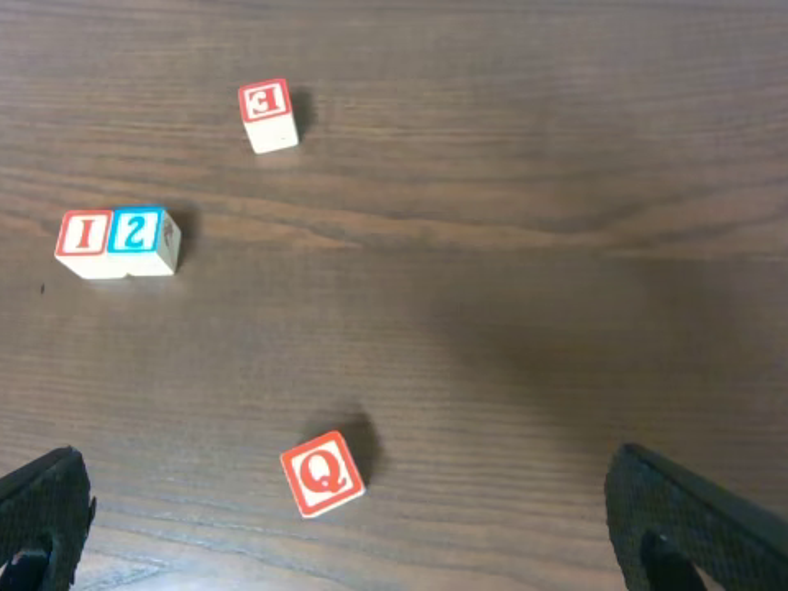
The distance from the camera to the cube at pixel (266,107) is 0.324 m.
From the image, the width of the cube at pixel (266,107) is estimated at 0.030 m.
